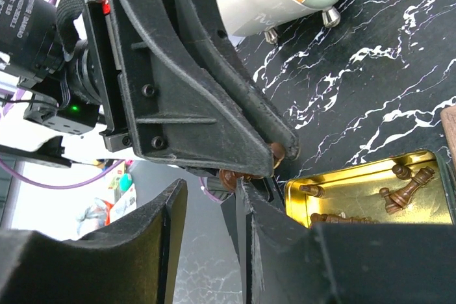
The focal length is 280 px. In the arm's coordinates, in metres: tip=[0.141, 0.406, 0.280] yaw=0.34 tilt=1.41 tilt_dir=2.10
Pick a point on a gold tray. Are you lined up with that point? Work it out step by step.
Gold tray: at (353, 184)
Where the gripper would land if lowered vertically: (393, 234)
Offset right in the image ≈ -0.030 m
Offset up in the image ≈ 0.063 m
Image right, in the arm's axes = (cos(yaw), sin(yaw)) = (cos(0.34), sin(0.34)) = (0.943, 0.333)
Image up, in the arm's axes = (-sin(yaw), cos(yaw)) = (-0.333, 0.943)
Move = offset right × image right + offset up × image up = -0.030 × (0.943, 0.333) + 0.063 × (-0.333, 0.943) = (-0.049, 0.049) m
New position = tip + move = (0.141, 0.406) + (-0.049, 0.049) = (0.092, 0.455) m
Length of the move = √((-0.049)² + 0.049²) = 0.069 m
Lined up (within 0.02 m)? 0.069 ≥ 0.02, so no
